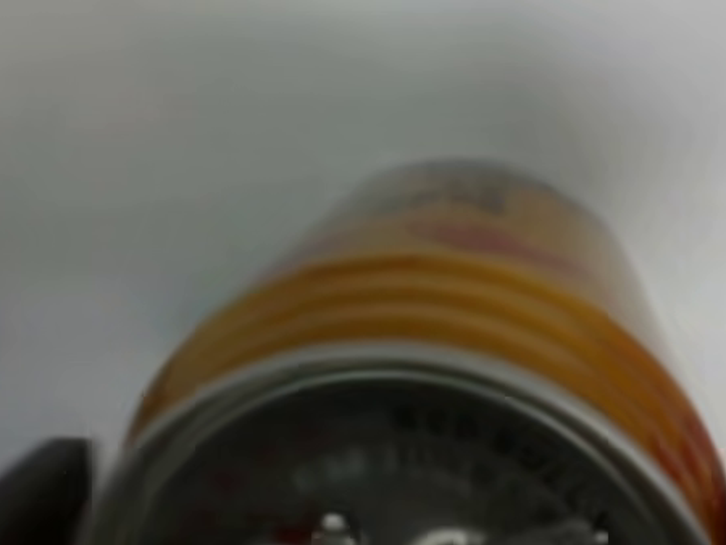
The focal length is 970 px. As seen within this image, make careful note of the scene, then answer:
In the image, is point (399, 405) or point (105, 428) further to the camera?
point (105, 428)

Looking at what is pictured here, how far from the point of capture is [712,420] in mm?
161

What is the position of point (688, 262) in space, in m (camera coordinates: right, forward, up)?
(0.053, 0.156, 0.002)

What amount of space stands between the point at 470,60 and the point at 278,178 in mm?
38

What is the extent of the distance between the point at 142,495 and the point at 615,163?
9.8 centimetres

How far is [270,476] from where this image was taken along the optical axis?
0.082 meters

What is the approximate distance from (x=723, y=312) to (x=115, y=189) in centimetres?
10.5

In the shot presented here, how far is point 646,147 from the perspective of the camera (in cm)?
15.3

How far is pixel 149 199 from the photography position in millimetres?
170

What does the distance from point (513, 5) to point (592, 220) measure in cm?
3.6

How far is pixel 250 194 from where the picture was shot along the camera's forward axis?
167 millimetres

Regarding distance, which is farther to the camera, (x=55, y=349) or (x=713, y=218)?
(x=55, y=349)

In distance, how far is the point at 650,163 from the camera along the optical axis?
0.154 m

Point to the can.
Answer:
(418, 349)

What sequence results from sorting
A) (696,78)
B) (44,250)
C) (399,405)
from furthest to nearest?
(44,250) > (696,78) > (399,405)

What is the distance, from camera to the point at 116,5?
6.45 inches

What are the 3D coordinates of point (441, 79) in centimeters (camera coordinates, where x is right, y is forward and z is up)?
(1.3, 15.7, 3.1)

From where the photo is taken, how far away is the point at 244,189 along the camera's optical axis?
6.57 inches
